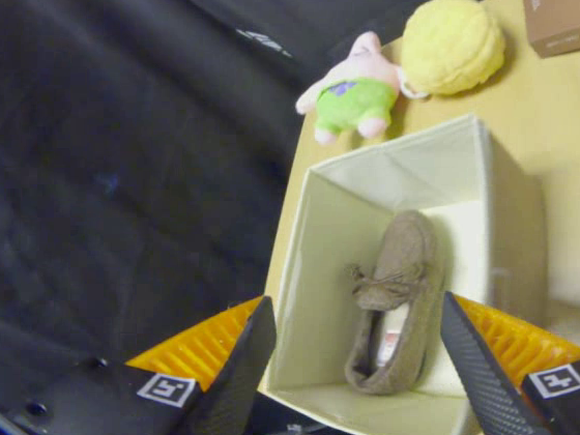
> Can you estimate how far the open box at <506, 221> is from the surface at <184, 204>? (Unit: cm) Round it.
79 cm
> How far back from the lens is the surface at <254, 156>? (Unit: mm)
988 mm
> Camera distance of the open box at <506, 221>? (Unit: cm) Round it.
20 cm
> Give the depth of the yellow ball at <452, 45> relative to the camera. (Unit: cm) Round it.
35 cm
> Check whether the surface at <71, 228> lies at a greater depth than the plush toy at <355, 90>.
yes
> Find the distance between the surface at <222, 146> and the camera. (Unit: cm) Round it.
93 cm
